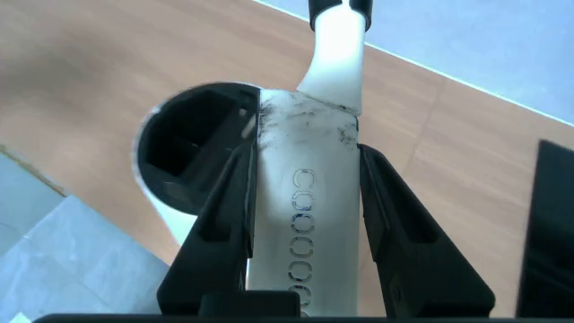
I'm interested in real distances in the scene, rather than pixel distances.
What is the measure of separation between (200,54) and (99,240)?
39.15 inches

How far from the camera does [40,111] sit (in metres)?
0.543

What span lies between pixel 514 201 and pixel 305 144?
520mm

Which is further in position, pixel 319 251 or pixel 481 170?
pixel 481 170

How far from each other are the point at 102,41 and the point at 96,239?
2.947 feet

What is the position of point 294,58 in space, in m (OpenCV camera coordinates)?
(0.019, -0.229, 0.658)

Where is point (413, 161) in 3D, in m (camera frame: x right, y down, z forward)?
(0.223, 0.002, 0.515)

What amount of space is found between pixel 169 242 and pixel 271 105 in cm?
35.7

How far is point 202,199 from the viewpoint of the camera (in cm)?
23.9

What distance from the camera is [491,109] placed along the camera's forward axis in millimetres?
585

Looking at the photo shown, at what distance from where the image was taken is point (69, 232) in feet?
4.051

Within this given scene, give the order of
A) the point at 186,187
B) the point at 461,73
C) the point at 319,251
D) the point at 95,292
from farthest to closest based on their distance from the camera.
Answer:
the point at 95,292
the point at 461,73
the point at 186,187
the point at 319,251

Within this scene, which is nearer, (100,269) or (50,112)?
(50,112)

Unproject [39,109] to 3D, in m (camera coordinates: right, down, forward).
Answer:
(-0.462, -0.095, 0.546)

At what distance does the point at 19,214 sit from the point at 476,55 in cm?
160.8

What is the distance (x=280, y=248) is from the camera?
11.3 centimetres

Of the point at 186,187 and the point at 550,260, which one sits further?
the point at 550,260

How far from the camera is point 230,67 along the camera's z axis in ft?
2.072

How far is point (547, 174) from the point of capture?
1.677 ft

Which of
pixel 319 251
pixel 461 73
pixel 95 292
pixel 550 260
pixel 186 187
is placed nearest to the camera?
pixel 319 251

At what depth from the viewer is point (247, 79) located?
61.2cm

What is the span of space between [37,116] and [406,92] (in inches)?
28.13

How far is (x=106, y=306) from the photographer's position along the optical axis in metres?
1.094
